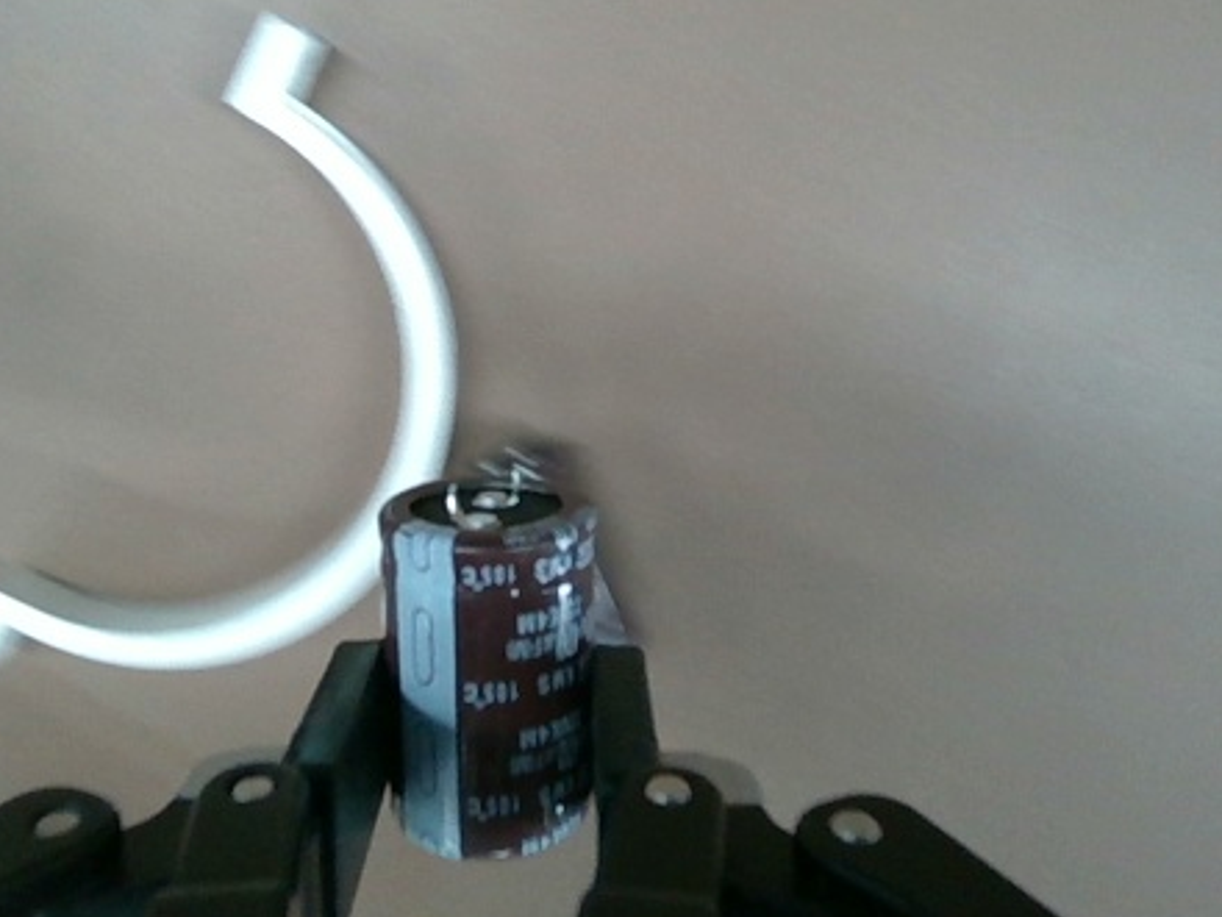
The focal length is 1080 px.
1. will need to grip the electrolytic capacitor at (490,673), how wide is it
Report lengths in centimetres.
2.7 cm
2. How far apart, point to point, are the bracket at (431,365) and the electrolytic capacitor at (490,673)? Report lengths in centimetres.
15.0 cm
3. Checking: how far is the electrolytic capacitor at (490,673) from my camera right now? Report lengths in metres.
0.140 m
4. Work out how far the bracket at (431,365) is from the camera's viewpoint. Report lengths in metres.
0.284 m
